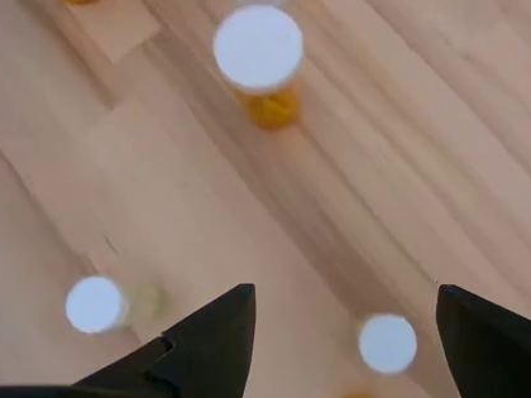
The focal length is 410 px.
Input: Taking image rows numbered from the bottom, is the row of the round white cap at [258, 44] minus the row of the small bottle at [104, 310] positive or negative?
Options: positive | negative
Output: positive
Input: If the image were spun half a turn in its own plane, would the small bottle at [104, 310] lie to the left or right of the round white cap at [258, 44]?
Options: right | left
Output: right
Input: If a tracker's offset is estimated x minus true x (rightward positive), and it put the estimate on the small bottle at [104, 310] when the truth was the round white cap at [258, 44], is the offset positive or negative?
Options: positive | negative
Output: negative
